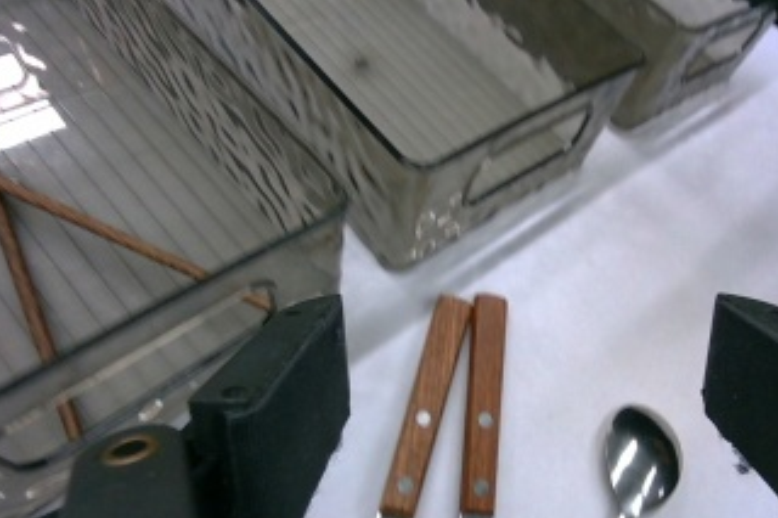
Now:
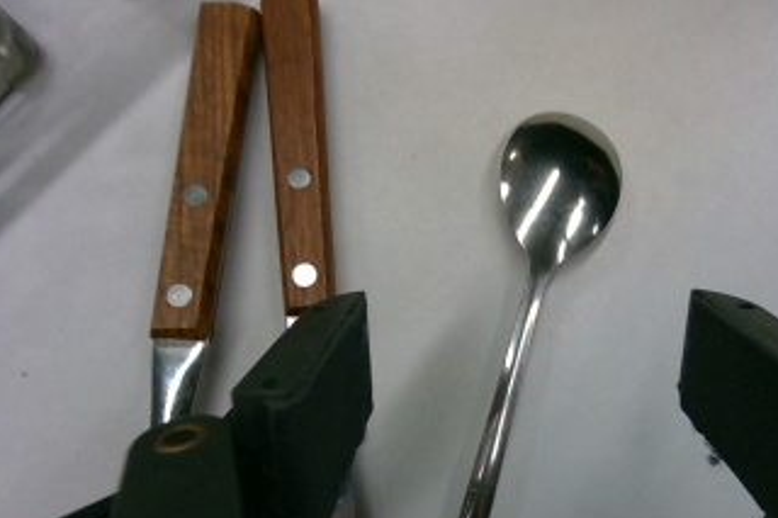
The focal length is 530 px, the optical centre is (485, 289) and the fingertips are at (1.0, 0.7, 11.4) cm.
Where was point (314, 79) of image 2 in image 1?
[501, 356]
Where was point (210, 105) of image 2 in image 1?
[439, 361]
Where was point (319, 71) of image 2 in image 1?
[503, 352]
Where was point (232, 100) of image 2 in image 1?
[452, 361]
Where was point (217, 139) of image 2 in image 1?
[440, 384]
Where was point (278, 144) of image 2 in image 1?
[474, 396]
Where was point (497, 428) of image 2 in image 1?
out of view
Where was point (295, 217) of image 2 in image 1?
[479, 446]
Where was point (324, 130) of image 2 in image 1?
[500, 391]
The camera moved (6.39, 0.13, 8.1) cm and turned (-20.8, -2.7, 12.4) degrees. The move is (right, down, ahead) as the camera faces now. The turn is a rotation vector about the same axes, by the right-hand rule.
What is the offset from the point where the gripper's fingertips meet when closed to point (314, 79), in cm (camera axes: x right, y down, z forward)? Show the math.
Match in image 1: (501, 356)
Lens distortion: small
Corrected for the turn = (501, 356) rotated by (20.8, 2.7, -12.4) degrees = (520, 154)
Disparity in x = 520 - 314 = 206 px
Pixels from centre = 520 - 485 = 35 px
Depth = (focal length · move right - pixels from centre · move ahead) / disparity = (530 · 6.39 - 35 · 8.1) / 206 = (3386.7 - 283.5) / 206 = 3103.2 / 206 = 15.1 cm
Right of the camera = (x - centre x) · depth / focal length = (314 - 485) · 15.1 / 530 = -4.9 cm
Down from the camera = (y - centre y) · depth / focal length = (79 - 289) · 15.1 / 530 = -6.0 cm
Offset = (right, down, depth) - fingertips = (-4.9, -6.0, 15.1) - (1.0, 0.7, 11.4) = (-5.9, -6.7, 3.7) cm
Between the fingers? no
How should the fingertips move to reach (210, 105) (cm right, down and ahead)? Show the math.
Match in image 1: (439, 361)
Lens distortion: small
Corrected for the turn = (439, 361) rotated by (20.8, 2.7, -12.4) degrees = (459, 173)
Disparity in x = 459 - 210 = 249 px
Pixels from centre = 459 - 485 = -26 px
Depth = (focal length · move right - pixels from centre · move ahead) / disparity = (530 · 6.39 - (-26) · 8.1) / 249 = (3386.7 - (-210.6)) / 249 = 3597.3 / 249 = 14.4 cm
Right of the camera = (x - centre x) · depth / focal length = (210 - 485) · 14.4 / 530 = -7.5 cm
Down from the camera = (y - centre y) · depth / focal length = (105 - 289) · 14.4 / 530 = -5.0 cm
Offset = (right, down, depth) - fingertips = (-7.5, -5.0, 14.4) - (1.0, 0.7, 11.4) = (-8.5, -5.7, 3.0) cm
Between the fingers? no
